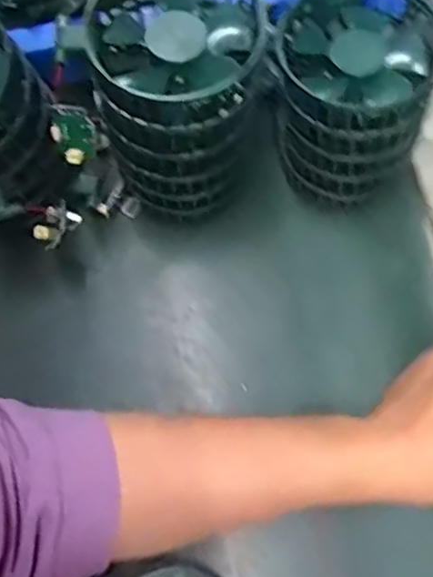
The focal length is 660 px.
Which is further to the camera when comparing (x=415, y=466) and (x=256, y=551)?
(x=256, y=551)

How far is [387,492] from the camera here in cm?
37.6

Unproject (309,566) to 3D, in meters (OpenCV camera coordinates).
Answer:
(0.057, 0.166, 0.417)

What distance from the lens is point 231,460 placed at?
0.376 m

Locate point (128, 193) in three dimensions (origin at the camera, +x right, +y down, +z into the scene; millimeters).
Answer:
(-59, -65, 446)

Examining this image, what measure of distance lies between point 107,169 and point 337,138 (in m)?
0.165

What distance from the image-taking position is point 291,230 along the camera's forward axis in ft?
1.468

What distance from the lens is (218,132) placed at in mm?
352

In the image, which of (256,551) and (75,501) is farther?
(256,551)

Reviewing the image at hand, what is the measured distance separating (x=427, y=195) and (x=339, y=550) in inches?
9.20

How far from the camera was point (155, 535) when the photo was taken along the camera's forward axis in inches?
15.09

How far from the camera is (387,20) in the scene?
1.211 ft

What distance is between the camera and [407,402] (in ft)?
1.259

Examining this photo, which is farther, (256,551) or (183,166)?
(256,551)

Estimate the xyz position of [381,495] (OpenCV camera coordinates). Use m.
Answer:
(0.091, 0.112, 0.376)

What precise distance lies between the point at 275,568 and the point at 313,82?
290 mm

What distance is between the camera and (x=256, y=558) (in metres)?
0.415

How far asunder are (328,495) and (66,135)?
24.6cm

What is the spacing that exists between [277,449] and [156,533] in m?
0.082

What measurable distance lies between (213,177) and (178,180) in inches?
0.87

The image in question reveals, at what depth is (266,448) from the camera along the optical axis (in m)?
0.377
